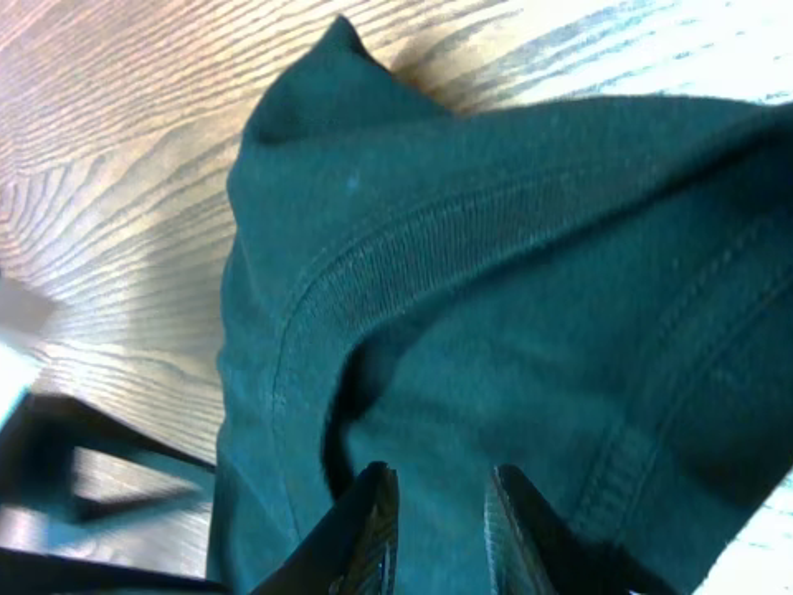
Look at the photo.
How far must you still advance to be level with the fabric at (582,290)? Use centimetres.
Estimated 6 cm.

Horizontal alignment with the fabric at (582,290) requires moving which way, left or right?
For the fabric at (582,290), it's right.

